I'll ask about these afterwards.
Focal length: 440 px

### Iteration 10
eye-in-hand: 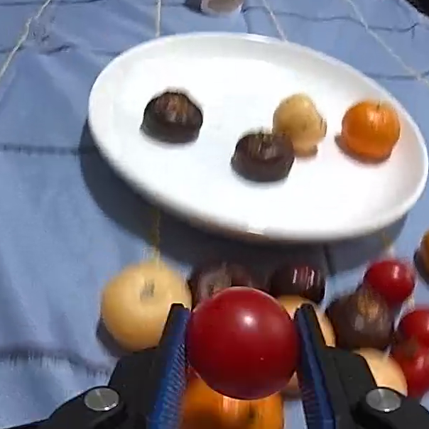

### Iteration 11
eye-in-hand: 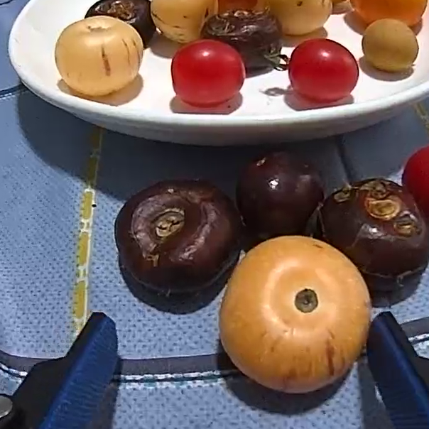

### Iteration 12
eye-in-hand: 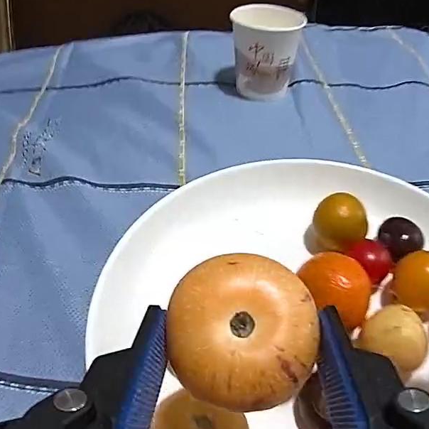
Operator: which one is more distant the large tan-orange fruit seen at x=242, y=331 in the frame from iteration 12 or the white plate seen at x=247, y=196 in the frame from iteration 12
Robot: Probably the white plate.
